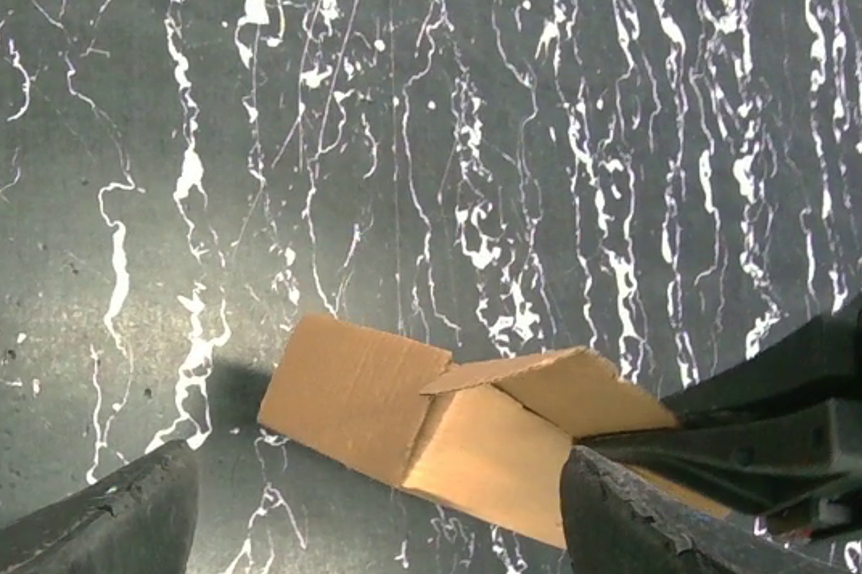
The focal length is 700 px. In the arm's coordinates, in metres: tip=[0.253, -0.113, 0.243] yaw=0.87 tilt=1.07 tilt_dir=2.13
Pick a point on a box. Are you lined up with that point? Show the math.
Box: pixel (449, 430)
Spot straight below the gripper: (155, 442)
Offset right in the image ≈ 0.071 m
Offset up in the image ≈ 0.005 m
Image right, in the arm's axes = (cos(yaw), sin(yaw)) = (cos(0.87), sin(0.87)) = (0.645, 0.764)
Image up, in the arm's axes = (-sin(yaw), cos(yaw)) = (-0.764, 0.645)
Move = offset right × image right + offset up × image up = 0.071 × (0.645, 0.764) + 0.005 × (-0.764, 0.645) = (0.042, 0.057) m
Goal = tip + move = (0.253, -0.113) + (0.042, 0.057) = (0.295, -0.056) m
Length of the move = √(0.042² + 0.057²) = 0.071 m
Lined up (within 0.02 m)? 0.071 ≥ 0.02, so no
